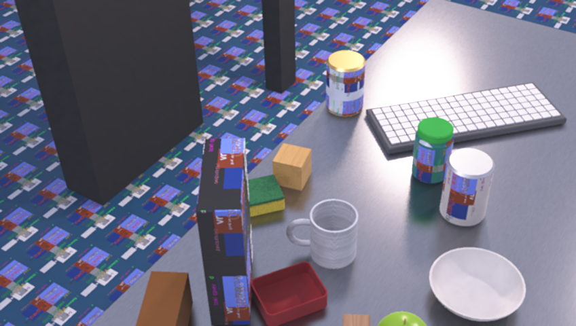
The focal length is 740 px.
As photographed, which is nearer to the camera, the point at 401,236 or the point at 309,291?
the point at 309,291

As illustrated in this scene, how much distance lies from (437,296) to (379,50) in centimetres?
72.7

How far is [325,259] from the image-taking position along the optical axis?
3.697ft

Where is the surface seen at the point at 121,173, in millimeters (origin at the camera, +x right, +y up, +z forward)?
(-550, -35, 2441)

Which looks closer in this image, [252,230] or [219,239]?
[219,239]

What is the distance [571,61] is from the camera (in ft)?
5.184

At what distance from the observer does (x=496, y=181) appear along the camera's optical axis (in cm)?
128.5

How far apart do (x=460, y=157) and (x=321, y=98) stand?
1.727 metres

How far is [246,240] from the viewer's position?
1.020 m

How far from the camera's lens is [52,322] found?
2.053 metres

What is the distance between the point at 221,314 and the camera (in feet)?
3.419

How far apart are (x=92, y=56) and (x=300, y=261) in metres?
1.239

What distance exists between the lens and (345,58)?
1.399 m

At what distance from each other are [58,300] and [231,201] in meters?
1.368

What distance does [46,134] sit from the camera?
2724 mm

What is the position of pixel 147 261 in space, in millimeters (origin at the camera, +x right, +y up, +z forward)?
(-424, -296, 2226)

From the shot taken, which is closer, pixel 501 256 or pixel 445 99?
pixel 501 256
